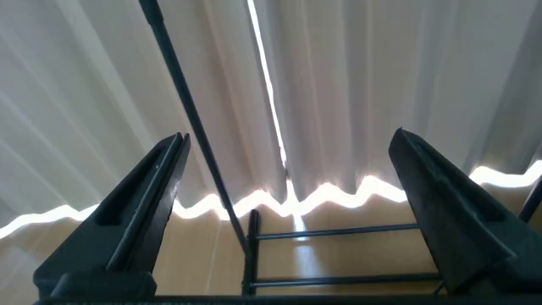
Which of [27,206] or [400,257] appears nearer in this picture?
[400,257]

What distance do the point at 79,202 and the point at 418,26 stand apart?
57.53 inches

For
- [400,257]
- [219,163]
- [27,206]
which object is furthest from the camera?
[27,206]

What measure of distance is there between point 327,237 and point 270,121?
1.455ft

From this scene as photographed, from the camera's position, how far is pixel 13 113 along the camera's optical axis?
0.95 metres

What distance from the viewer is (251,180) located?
3.680 ft

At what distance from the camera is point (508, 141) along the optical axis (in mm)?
887

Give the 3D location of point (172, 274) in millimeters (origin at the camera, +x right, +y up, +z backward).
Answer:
(-331, -417, -962)

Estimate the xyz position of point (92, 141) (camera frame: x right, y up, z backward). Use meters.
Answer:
(-0.637, 0.047, -1.006)

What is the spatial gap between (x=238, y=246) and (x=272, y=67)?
626 mm

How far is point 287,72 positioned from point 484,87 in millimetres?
556

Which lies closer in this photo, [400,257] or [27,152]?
[400,257]

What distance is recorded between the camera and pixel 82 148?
1035 millimetres

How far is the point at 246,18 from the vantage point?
694mm

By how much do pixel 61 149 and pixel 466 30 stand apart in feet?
4.49

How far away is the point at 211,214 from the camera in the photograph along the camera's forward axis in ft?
3.68

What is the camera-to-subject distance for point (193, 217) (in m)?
1.13

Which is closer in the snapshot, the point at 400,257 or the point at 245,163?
the point at 400,257

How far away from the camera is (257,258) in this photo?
942mm

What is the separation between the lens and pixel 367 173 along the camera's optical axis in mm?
1039

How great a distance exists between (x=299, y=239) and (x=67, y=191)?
102.9 cm

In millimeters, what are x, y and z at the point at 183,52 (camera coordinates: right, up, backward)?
(-232, 282, -764)

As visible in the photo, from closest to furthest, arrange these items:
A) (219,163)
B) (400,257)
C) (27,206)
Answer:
1. (400,257)
2. (219,163)
3. (27,206)
